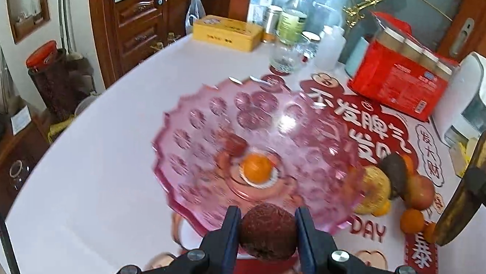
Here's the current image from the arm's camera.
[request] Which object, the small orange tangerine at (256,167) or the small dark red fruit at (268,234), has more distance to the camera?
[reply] the small orange tangerine
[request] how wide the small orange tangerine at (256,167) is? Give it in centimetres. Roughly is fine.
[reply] approximately 4 cm
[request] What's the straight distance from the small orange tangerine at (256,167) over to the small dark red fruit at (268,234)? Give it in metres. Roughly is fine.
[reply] approximately 0.20 m
